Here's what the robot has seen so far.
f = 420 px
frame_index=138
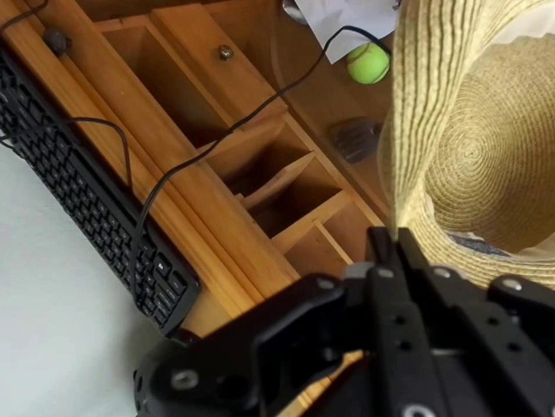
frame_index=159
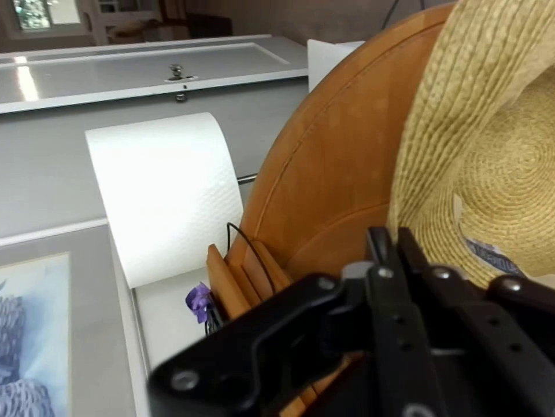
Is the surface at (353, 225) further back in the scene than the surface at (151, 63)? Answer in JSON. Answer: {"value": false}
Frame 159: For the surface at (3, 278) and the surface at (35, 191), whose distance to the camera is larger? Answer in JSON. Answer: {"value": "surface at (35, 191)"}
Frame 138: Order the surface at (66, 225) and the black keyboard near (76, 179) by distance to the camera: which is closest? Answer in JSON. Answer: {"value": "black keyboard near (76, 179)"}
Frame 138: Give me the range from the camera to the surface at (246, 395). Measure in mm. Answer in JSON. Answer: {"value_mm": 87}
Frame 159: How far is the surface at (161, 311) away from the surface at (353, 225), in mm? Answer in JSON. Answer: {"value_mm": 447}
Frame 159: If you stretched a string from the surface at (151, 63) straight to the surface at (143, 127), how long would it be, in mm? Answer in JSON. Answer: {"value_mm": 1962}
